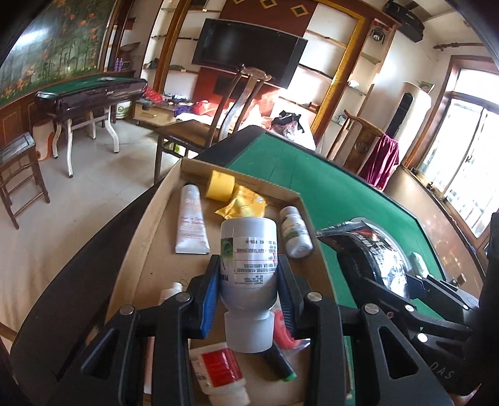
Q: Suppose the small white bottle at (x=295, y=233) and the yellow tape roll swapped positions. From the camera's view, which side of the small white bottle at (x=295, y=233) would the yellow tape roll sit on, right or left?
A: Right
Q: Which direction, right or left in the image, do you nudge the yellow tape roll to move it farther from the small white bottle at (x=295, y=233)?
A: Left
